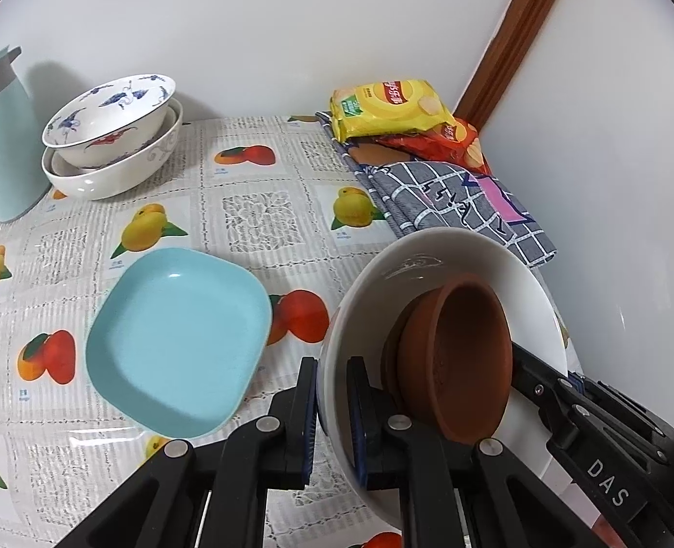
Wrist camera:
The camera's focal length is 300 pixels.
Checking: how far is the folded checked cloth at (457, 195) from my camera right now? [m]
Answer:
0.378 metres
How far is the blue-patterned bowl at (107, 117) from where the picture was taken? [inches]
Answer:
11.1 inches
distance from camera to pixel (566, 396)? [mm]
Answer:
85 millimetres
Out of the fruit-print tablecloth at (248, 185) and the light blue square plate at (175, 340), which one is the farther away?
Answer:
the fruit-print tablecloth
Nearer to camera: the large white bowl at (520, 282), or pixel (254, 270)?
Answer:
the large white bowl at (520, 282)
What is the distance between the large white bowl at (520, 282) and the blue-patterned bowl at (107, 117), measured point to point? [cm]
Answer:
49.4 centimetres
